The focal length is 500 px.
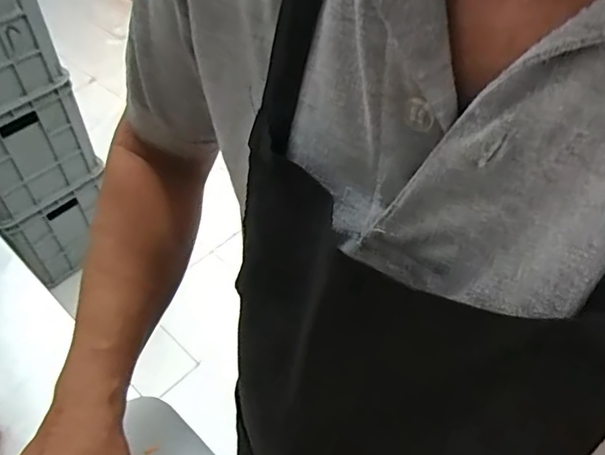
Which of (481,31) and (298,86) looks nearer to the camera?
(481,31)

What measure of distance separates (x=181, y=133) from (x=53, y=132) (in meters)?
1.062

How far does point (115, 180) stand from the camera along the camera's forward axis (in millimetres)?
385

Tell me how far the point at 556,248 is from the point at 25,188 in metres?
1.361

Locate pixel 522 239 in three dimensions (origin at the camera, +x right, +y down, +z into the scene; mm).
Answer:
(72, 5, 167)

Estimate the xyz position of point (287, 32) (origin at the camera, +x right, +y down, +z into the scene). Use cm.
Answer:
(-0.7, -8.0, 21.8)

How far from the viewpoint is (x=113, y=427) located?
31.9cm

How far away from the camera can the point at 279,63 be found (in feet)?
0.745

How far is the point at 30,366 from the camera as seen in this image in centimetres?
77.9

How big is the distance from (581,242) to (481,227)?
0.102 ft

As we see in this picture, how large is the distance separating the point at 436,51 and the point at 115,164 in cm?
29.3

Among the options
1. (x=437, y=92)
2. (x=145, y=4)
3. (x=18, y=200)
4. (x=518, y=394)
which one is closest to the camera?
(x=437, y=92)

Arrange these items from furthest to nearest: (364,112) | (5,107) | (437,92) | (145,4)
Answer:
(5,107)
(145,4)
(364,112)
(437,92)

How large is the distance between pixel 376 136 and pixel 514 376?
155 millimetres

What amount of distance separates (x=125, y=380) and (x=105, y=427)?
0.122ft

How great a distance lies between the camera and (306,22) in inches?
8.18

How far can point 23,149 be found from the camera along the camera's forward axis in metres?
1.219

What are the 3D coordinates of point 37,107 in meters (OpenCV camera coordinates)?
(-0.631, -0.279, 1.184)

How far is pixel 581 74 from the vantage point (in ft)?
0.468

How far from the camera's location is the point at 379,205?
0.683 ft

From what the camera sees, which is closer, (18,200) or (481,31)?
(481,31)

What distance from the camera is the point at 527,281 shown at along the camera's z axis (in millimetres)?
172
